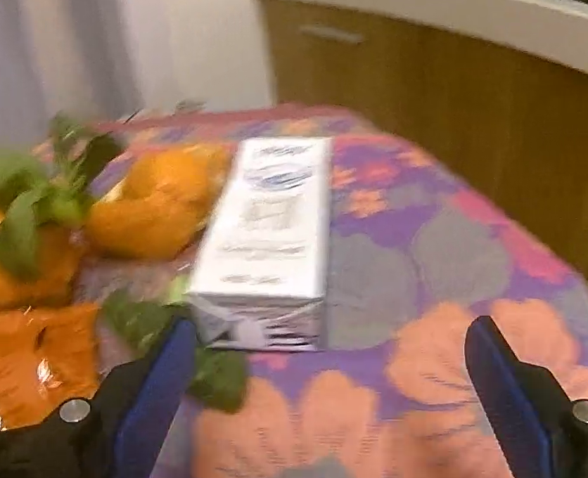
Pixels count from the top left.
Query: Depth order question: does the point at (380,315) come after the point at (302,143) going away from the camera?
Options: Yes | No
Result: No
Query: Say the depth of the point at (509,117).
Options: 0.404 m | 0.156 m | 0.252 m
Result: 0.404 m
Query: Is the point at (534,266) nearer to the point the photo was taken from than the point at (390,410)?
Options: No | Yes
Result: No
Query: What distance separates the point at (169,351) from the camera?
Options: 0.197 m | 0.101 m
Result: 0.101 m
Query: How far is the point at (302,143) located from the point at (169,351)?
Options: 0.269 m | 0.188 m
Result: 0.188 m
